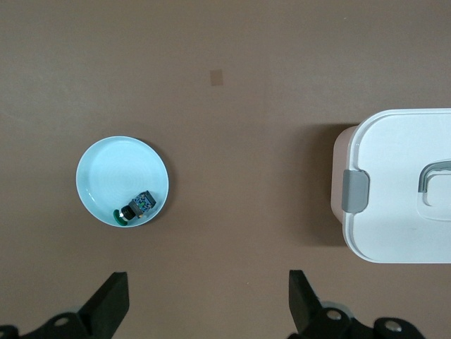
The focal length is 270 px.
Only counting the approach direction, the light blue plate @ x=120, y=167 is forward of the fingertip plane by 39.6 centimetres.
For the fingers to line up with the light blue plate @ x=120, y=167, the hand should shift 21.0 centimetres to the left.
